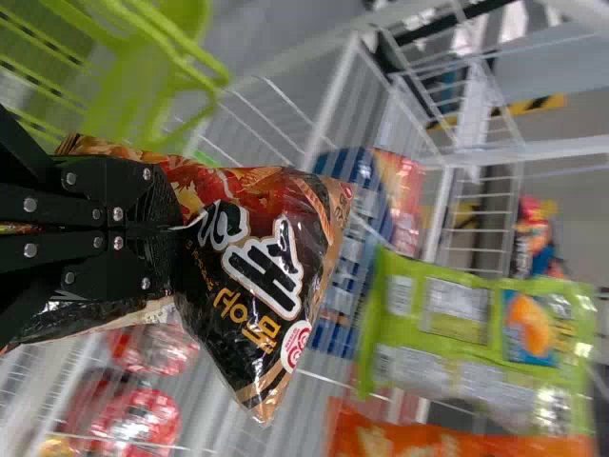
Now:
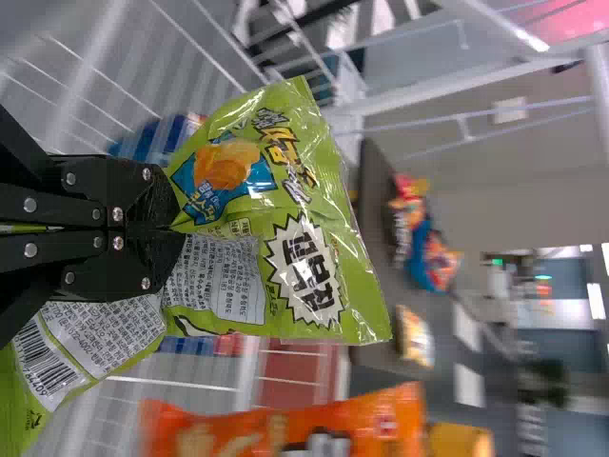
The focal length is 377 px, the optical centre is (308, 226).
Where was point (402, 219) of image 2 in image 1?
[524, 244]
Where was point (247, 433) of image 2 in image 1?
[422, 445]
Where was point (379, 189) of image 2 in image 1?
[502, 211]
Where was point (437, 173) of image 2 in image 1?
[567, 197]
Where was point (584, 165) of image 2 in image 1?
out of view
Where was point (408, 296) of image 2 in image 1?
hidden
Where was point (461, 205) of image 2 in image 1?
[592, 234]
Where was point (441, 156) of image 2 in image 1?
[575, 179]
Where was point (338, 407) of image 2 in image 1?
[508, 442]
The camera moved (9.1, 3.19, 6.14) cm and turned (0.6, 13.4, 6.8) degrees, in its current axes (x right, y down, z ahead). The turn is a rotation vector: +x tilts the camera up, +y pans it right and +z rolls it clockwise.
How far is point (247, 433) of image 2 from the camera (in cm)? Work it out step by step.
Match in image 1: (422, 445)
Lens distortion: small
With the camera's turn undone = (422, 445) rotated by (-0.6, -13.4, -6.8) degrees = (355, 430)
Shift in x = 355 - 247 = 108 px
Pixels from centre = 355 - 308 = 47 px
Depth = (focal length × move right - pixels from centre × move ahead) / shift = (377 × 9.1 - 47 × 6.14) / 108 = (3430.7 - 288.58) / 108 = 3142.12 / 108 = 29.1 cm
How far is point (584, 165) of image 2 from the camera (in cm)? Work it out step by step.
Match in image 1: out of view, so can't triangulate
Depth ≈ 140.2 cm
